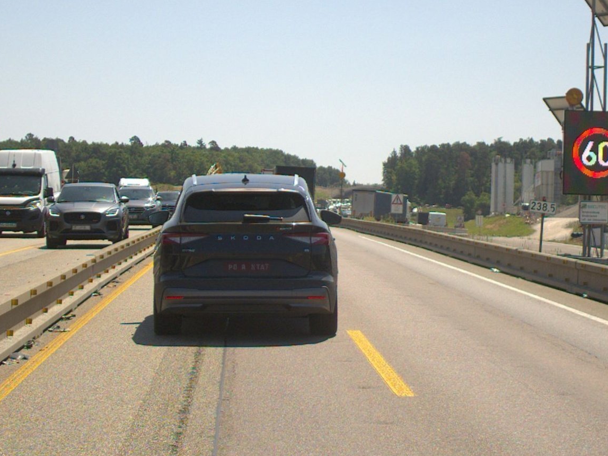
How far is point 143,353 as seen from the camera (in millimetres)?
16072

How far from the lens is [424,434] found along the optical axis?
1093 centimetres

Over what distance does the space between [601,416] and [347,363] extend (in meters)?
3.67

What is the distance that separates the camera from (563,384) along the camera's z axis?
13.8 metres

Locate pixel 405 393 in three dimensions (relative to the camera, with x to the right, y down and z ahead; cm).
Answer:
(73, 118, 1307)

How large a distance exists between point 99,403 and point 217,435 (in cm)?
173

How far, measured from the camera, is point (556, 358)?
15.9 metres

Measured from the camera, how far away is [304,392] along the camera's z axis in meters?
13.2

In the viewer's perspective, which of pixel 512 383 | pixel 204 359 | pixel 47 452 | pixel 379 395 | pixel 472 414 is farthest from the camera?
pixel 204 359

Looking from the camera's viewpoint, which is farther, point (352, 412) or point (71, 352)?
point (71, 352)

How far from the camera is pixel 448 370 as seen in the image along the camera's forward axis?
14.7 metres

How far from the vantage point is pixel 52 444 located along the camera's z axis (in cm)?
1051

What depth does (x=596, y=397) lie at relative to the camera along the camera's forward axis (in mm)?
13002

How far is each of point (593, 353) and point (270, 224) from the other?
3.16 m

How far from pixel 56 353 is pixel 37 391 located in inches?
116

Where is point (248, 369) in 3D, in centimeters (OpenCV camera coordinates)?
(-45, 114, 1463)

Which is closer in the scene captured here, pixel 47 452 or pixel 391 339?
pixel 47 452

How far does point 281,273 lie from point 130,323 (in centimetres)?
335

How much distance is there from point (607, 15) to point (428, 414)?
2567 centimetres

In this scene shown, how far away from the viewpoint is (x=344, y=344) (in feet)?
55.4

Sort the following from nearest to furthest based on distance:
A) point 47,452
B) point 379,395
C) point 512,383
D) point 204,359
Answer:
point 47,452 < point 379,395 < point 512,383 < point 204,359

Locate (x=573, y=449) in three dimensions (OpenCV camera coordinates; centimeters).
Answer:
(153, 125, 1036)

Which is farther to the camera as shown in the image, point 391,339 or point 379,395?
point 391,339
